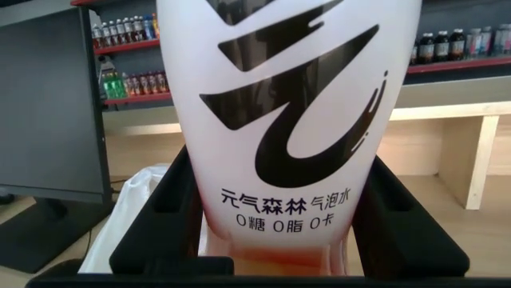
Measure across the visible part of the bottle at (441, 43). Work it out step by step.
Real size ≈ 16.5 cm
Opposite edges: (441, 31), (441, 61)
Apparent size = 61 - 31 = 30 px
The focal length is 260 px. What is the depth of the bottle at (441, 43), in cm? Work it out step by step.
Distance = focal length * real size / apparent size = 260 * 16.5 / 30 = 143.0 cm
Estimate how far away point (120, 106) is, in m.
2.040
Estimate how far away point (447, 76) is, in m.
1.631
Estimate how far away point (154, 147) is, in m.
0.615
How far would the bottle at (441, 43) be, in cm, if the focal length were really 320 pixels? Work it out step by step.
Distance = focal length * real size / apparent size = 320 * 16.5 / 30 = 176.0 cm
